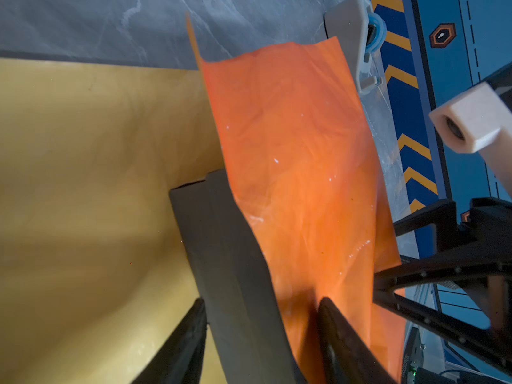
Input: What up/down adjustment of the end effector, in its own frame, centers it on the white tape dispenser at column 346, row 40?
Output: 124 mm up
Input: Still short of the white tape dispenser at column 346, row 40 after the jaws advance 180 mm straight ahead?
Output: yes
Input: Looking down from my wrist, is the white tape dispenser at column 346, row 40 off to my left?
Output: no
